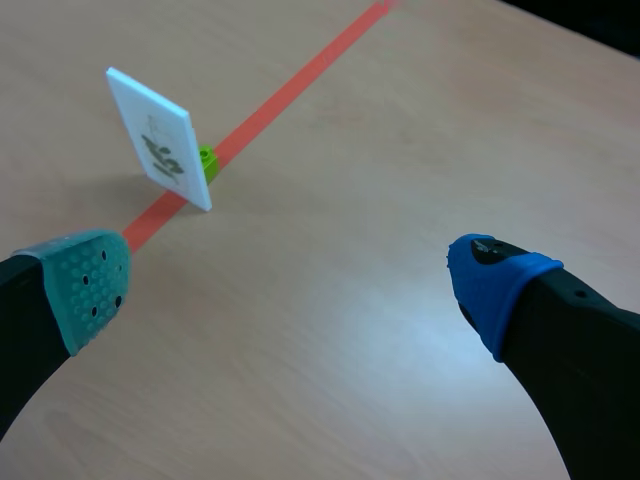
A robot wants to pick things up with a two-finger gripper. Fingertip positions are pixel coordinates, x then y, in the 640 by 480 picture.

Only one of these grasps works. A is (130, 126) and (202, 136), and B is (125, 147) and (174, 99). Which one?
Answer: B

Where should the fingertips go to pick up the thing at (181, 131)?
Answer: [[96, 114], [219, 138]]

